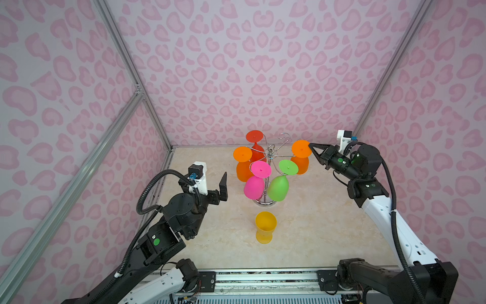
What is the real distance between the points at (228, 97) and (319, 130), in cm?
58.8
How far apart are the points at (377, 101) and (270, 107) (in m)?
0.56
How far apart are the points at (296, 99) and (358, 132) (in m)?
0.47
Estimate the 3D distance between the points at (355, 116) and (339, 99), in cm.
17.1
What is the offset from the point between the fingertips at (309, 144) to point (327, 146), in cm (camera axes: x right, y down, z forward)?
4.6, 1.0, -4.7
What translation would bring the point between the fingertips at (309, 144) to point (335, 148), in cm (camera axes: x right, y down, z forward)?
5.6, 1.9, -8.9
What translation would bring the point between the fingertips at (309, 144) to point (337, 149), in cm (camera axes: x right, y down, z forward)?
6.6, 2.4, -8.3
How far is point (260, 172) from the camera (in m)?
0.68
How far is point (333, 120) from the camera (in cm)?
112.9
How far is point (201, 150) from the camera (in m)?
1.22
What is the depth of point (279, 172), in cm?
67.7
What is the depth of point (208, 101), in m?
1.02
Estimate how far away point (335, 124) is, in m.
1.15
